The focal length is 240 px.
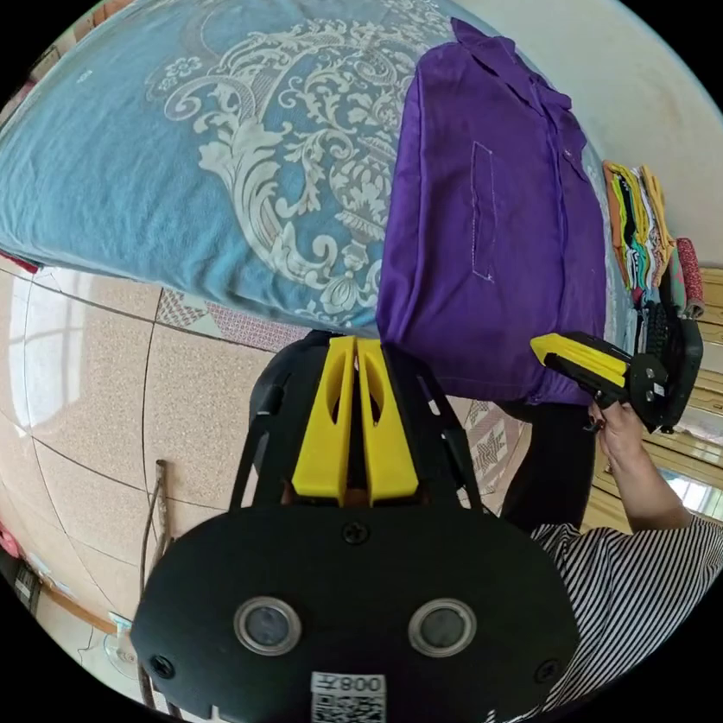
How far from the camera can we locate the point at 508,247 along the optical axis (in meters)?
0.25

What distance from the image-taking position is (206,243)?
156 mm

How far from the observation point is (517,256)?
0.862 feet

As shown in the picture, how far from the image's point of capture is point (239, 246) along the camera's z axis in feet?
0.54

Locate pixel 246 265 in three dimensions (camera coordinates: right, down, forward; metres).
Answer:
(-0.094, -0.078, 0.175)

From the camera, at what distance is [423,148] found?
0.605 ft

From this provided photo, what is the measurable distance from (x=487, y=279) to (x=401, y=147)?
0.17 meters

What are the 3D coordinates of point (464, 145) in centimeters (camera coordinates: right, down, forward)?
(13.4, -27.2, 21.6)

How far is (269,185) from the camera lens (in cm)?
15.8

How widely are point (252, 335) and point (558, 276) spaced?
0.84 metres

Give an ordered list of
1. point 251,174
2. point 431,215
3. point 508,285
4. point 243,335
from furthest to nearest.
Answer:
point 243,335
point 508,285
point 431,215
point 251,174

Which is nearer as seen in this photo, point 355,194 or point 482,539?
point 482,539

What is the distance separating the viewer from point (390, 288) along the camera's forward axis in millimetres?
201

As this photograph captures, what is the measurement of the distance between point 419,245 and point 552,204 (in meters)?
0.36

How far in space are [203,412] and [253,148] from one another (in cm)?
85.9

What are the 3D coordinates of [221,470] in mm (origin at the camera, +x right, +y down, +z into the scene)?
(-560, 445, 826)

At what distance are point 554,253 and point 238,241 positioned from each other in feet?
1.51

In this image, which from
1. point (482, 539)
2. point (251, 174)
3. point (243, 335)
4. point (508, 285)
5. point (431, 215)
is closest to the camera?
point (482, 539)

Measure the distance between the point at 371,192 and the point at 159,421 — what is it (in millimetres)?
968

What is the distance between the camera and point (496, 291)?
250 millimetres

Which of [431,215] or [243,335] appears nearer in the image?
[431,215]

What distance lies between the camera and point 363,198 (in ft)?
0.63
